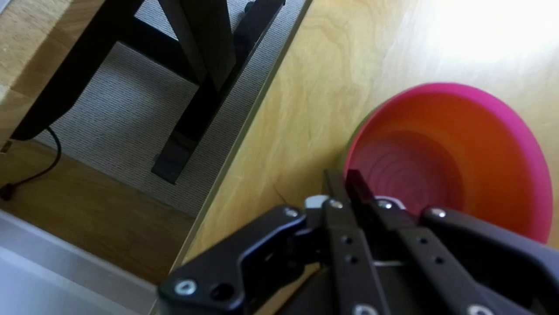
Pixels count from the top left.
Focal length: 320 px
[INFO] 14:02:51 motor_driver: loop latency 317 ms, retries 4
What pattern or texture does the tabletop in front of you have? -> It has a light, smooth wood grain.
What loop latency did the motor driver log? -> 317 ms
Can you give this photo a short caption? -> Gripper beside a bowl on a table
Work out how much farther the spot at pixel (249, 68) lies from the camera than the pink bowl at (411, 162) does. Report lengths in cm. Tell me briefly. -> Just about 80.2 cm.
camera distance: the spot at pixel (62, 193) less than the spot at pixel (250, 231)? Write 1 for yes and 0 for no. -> 0
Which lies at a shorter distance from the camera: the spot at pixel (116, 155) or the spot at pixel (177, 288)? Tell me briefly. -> The closer one is the spot at pixel (177, 288).
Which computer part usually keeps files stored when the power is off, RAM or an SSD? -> An SSD
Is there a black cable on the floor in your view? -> Yes, at the left.
